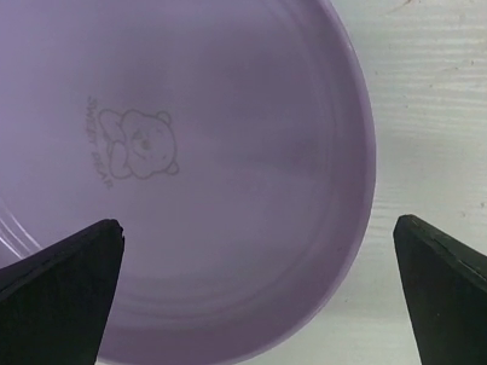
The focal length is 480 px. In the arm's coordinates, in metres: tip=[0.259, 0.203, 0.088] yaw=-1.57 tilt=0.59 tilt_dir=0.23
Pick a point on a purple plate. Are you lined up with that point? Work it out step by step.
Purple plate: at (111, 46)
Going straight down, the gripper lands at: (280, 175)
Error right in the picture ~ -0.067 m
Error up in the picture ~ 0.052 m
Picture right, in the arm's axes = (cos(yaw), sin(yaw)) = (cos(-1.57), sin(-1.57)) = (0.001, -1.000)
Picture up, in the arm's axes = (-sin(yaw), cos(yaw)) = (1.000, 0.001)
Move = error right * picture right + error up * picture up = -0.067 * (0.001, -1.000) + 0.052 * (1.000, 0.001) = (0.052, 0.067) m
New position = tip + move = (0.259, 0.203) + (0.052, 0.067) = (0.311, 0.270) m
Distance to move = sqrt(0.052**2 + 0.067**2) = 0.085 m
Lined up (within 0.02 m)? 0.085 >= 0.02, so no
